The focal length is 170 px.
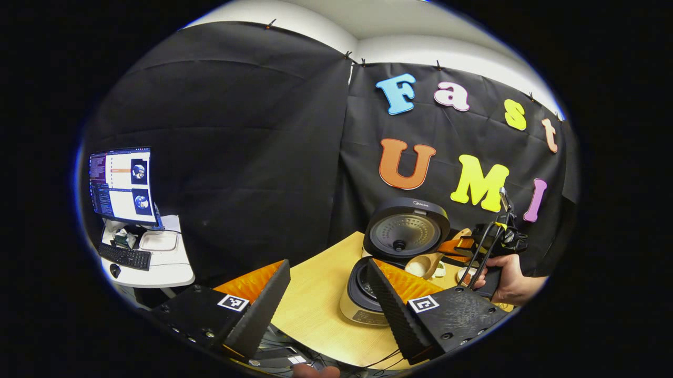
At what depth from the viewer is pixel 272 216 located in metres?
0.838

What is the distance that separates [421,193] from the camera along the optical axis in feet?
2.807

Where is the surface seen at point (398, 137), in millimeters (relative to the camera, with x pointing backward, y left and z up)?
(-909, -387, 357)

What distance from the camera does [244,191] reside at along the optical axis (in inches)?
27.67

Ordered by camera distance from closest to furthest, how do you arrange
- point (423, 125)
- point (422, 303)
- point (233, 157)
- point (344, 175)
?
point (422, 303), point (233, 157), point (423, 125), point (344, 175)

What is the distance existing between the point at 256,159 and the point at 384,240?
65.2cm

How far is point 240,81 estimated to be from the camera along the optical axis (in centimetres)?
50.6

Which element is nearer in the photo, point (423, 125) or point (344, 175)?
point (423, 125)

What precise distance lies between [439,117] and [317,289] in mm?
1117

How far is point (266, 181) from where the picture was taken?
0.772 meters

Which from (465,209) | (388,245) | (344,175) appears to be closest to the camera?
(388,245)

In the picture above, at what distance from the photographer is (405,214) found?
36.0 cm

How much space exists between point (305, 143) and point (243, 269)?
0.885 m

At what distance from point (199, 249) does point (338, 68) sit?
1.458 metres

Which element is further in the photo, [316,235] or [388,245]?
[316,235]

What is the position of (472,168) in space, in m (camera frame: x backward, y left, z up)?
(-0.679, -0.758, 0.133)

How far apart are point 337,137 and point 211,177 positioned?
2.508ft

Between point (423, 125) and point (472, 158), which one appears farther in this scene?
point (423, 125)

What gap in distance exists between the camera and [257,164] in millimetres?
717

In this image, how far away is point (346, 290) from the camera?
346mm

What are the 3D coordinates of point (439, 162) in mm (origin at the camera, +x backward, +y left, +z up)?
(-790, -587, 175)

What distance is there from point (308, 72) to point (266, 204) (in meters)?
0.875

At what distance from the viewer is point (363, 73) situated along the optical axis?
37.42 inches
